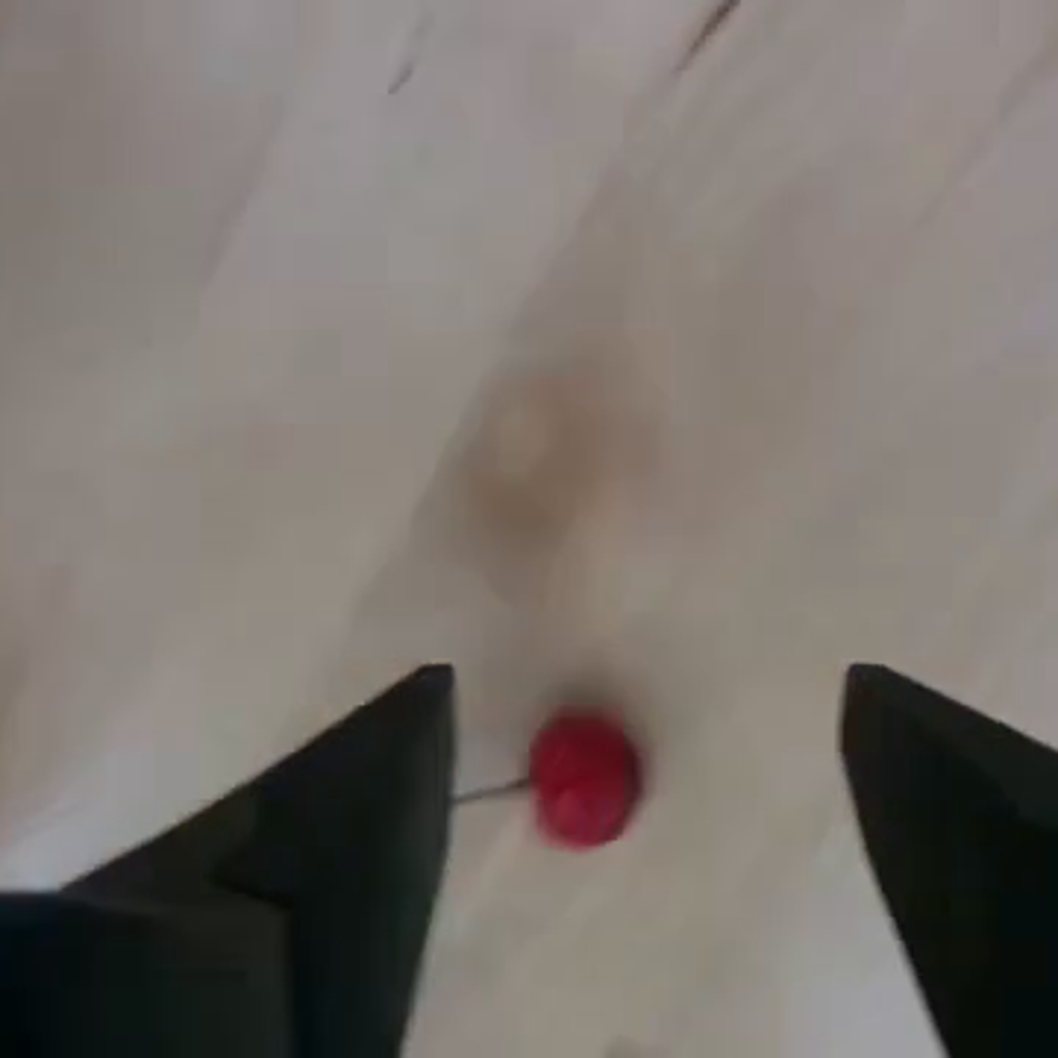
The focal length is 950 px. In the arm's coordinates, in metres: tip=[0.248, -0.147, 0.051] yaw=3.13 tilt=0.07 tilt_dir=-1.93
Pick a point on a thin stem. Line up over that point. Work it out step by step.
Thin stem: pixel (495, 792)
Where the gripper would land: (578, 516)
Offset right in the image ≈ -0.018 m
Offset up in the image ≈ -0.061 m
Image right, in the arm's axes = (cos(yaw), sin(yaw)) = (cos(3.13), sin(3.13)) = (-1.000, 0.012)
Image up, in the arm's axes = (-sin(yaw), cos(yaw)) = (-0.012, -1.000)
Move = offset right · image right + offset up · image up = -0.018 · (-1.000, 0.012) + (-0.061) · (-0.012, -1.000) = (0.019, 0.061) m
New position = tip + move = (0.248, -0.147) + (0.019, 0.061) = (0.267, -0.086) m
Length of the move = √(0.019² + 0.061²) = 0.064 m
Lined up already (within 0.02 m)? 0.064 ≥ 0.02, so no
